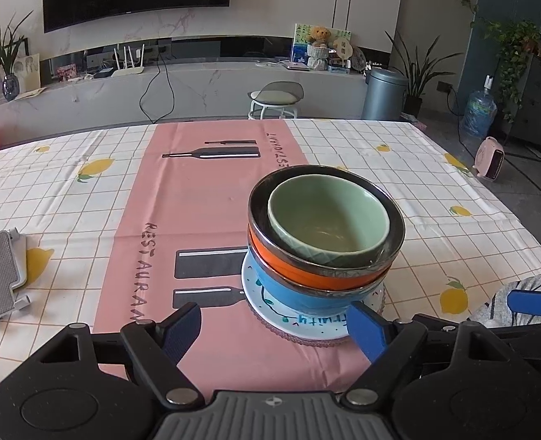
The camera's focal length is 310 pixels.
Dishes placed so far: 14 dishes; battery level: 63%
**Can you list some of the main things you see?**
Bowls, a plate, a tablecloth, a stool, plants, a teddy bear

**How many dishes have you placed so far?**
I have placed 14 dishes so far.

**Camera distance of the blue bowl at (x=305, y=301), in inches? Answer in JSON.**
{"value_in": 9}

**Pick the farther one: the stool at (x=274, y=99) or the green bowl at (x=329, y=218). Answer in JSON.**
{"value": "stool"}

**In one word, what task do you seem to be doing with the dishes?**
Stacking

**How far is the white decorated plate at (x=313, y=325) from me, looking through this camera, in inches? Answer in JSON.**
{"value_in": 10}

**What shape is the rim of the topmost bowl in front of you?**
The rim of the topmost bowl is round.

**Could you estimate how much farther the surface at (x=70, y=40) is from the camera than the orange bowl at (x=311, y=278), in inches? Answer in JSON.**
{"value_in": 48}

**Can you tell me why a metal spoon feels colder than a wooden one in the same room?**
Metal conducts heat away from your hand faster than wood does.

